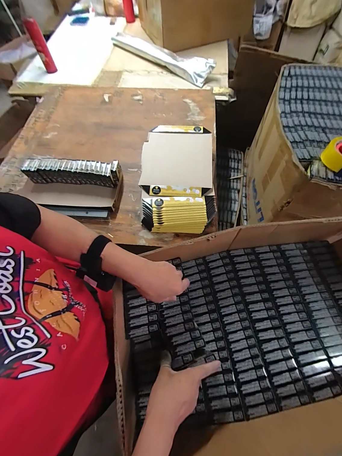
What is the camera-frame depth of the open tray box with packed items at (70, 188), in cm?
68.4
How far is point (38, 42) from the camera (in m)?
1.02
